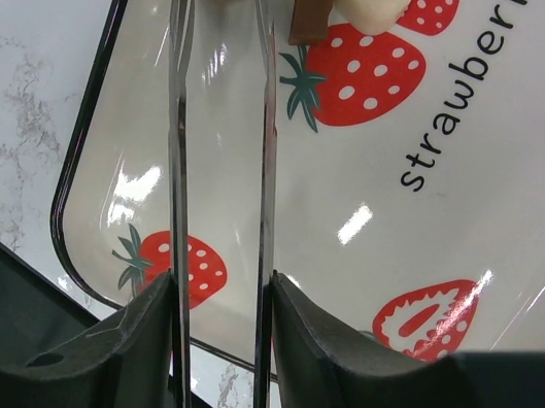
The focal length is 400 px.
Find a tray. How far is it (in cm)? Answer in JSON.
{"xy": [417, 161], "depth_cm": 19.3}
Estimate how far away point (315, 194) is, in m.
0.204
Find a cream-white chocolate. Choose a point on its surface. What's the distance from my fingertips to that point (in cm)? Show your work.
Where the fingertips would meet: pixel (221, 282), depth ≈ 14.9 cm
Cream-white chocolate: pixel (371, 3), depth ≈ 16.7 cm
Forward = object depth - fingertip depth = 16.7 - 14.9 = 1.8 cm
Right of the fingertips ≈ 6.2 cm
Down from the fingertips ≈ -11.4 cm
Distance = sqrt(forward^2 + right^2 + down^2) = sqrt(1.8^2 + 6.2^2 + (-11.4)^2) = 13.1 cm
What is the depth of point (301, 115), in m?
0.196
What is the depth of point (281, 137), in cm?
19.9
